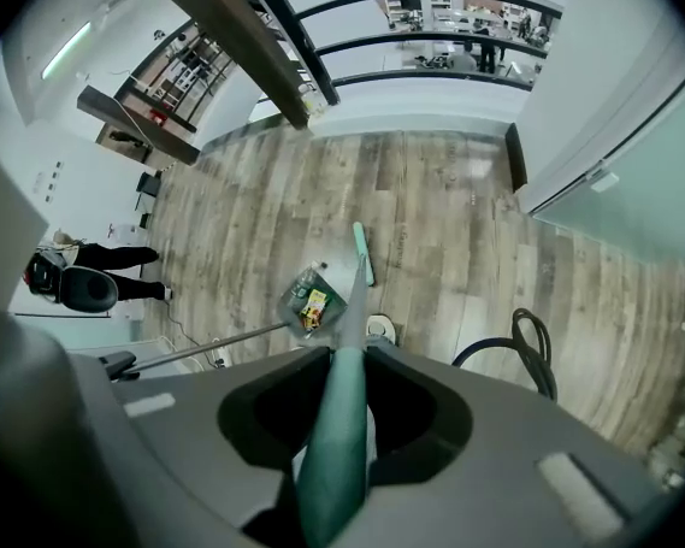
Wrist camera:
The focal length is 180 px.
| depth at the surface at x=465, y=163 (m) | 0.642 |
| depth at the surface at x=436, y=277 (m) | 0.680 |
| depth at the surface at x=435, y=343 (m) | 0.669 |
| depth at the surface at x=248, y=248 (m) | 1.026 |
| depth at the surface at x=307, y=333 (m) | 0.861 |
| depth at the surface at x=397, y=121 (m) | 0.696 |
